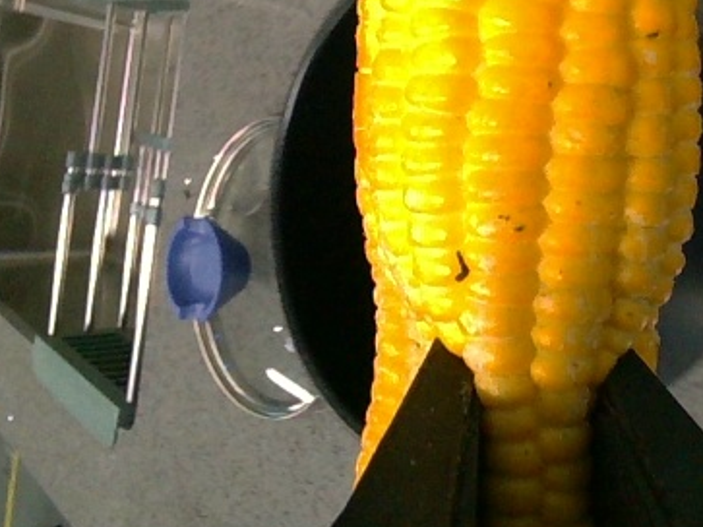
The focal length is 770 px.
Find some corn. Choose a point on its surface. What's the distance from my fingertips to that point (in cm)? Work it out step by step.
Where the fingertips would meet: pixel (501, 332), depth ≈ 10.0 cm
Corn: pixel (527, 90), depth ≈ 8.2 cm
Ahead = object depth - fingertip depth = 8.2 - 10.0 = -1.8 cm
Right of the fingertips ≈ 0.1 cm
Down from the fingertips ≈ -3.0 cm
Distance = √(ahead² + right² + down²) = √((-1.8)² + 0.1² + (-3.0)²) = 3.5 cm
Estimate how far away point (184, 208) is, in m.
0.530
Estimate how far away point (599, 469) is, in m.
0.081
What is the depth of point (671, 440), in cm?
7.4
